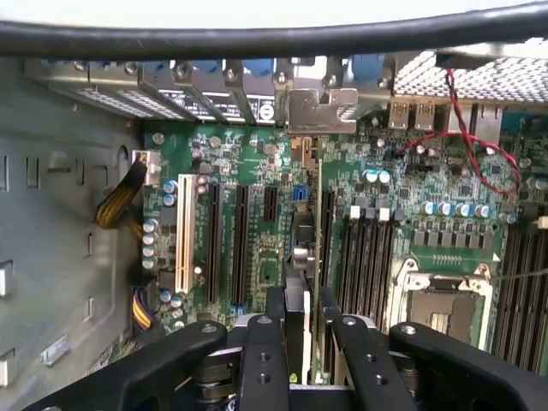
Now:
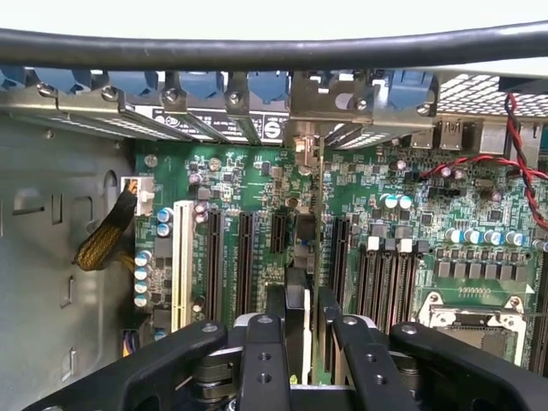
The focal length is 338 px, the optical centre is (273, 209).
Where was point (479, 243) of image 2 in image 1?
[451, 215]
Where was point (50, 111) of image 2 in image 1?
[81, 84]
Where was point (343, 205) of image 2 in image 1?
[329, 179]
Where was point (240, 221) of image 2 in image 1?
[237, 193]
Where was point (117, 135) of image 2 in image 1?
[129, 113]
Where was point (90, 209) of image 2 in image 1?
[105, 177]
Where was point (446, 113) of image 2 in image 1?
[418, 95]
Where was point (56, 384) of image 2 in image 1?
[78, 325]
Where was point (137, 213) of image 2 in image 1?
[146, 183]
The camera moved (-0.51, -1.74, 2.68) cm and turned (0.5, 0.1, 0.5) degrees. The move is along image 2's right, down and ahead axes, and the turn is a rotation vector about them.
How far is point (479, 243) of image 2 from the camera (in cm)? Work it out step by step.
Match in image 1: (451, 215)
Lens distortion: small
Corrected for the turn = (451, 215) rotated by (-0.5, -0.1, -0.5) degrees = (450, 216)
Parallax in x = 450 - 479 = -29 px
Pixels from centre = 450 - 273 = 177 px
Depth = (focal length · move right - pixels from centre · move ahead) / parallax = (338 · (-0.51) - 177 · 2.68) / (-29) = (-172.38 - 474.36) / (-29) = -646.74 / (-29) = 22.3 cm
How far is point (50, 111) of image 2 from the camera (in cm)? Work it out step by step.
Match in image 1: (81, 84)
Lens distortion: small
Corrected for the turn = (81, 84) rotated by (-0.5, -0.1, -0.5) degrees = (80, 89)
Parallax in x = 80 - 50 = 30 px
Pixels from centre = 80 - 273 = -193 px
Depth = (focal length · move right - pixels from centre · move ahead) / parallax = (338 · (-0.51) - (-193) · 2.68) / 30 = (-172.38 - (-517.24)) / 30 = 344.86 / 30 = 11.5 cm
